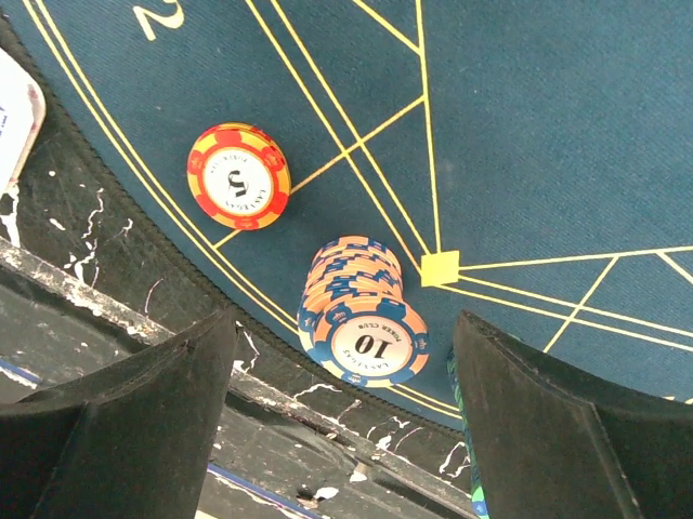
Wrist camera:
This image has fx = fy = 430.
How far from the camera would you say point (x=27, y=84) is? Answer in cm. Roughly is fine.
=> 16cm
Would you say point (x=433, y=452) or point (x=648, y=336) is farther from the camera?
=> point (x=433, y=452)
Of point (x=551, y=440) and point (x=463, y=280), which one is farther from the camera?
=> point (x=463, y=280)
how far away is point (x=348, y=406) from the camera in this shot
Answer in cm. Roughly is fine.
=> 24cm
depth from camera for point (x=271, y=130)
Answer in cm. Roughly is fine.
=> 16cm
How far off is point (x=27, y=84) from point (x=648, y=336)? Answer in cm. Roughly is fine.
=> 27cm
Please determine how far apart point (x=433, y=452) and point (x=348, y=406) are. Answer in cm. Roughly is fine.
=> 6cm
